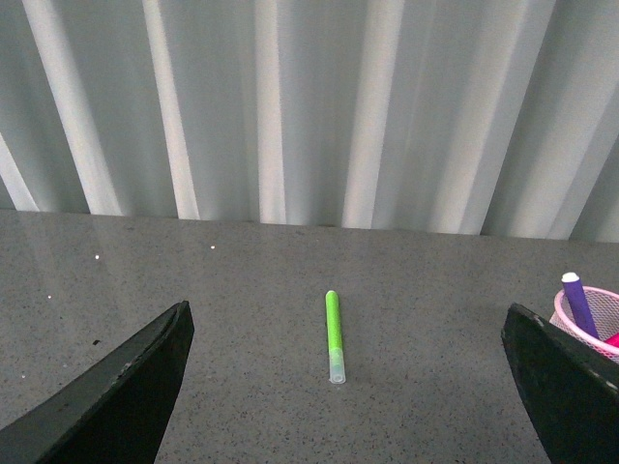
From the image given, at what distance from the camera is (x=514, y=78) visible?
52.9cm

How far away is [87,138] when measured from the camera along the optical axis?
23.68 inches

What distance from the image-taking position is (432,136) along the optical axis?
62.6cm

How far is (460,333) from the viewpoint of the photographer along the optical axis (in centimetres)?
46.5

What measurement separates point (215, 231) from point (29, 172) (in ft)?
1.090

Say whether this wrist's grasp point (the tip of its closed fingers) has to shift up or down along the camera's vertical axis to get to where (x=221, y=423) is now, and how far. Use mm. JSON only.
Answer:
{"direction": "down", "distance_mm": 150}

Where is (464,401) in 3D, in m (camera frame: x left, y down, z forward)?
(-0.155, 0.164, 0.383)

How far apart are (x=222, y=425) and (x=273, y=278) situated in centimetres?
22.6

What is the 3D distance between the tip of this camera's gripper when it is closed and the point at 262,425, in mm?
298

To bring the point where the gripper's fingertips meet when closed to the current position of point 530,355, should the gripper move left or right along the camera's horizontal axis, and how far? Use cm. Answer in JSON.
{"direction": "right", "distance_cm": 4.2}

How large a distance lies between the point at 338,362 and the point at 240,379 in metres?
0.104

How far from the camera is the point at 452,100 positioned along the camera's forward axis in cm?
58.4

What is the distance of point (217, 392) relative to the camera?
1.250 feet

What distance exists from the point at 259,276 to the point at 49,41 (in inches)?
17.04

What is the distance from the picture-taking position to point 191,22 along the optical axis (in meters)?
0.521

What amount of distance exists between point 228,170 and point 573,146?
21.32 inches

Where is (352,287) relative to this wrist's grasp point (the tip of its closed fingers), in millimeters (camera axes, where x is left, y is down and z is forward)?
(-51, 48, 432)

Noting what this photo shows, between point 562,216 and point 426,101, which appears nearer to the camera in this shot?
point 426,101

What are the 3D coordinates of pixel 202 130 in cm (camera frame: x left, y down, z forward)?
(16.7, -16.8, 60.2)

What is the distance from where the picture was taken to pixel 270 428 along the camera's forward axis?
35.0 centimetres

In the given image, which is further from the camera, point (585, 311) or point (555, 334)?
point (585, 311)

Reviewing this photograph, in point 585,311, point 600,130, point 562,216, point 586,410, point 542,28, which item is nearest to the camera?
point 586,410

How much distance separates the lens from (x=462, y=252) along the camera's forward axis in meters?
0.626

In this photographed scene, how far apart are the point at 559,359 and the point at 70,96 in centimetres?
67.2

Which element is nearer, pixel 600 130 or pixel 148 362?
pixel 148 362

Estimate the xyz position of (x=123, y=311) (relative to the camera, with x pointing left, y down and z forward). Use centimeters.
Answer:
(23.0, 9.2, 47.5)

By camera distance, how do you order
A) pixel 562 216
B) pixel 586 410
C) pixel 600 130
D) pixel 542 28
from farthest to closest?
pixel 562 216 > pixel 600 130 > pixel 542 28 > pixel 586 410
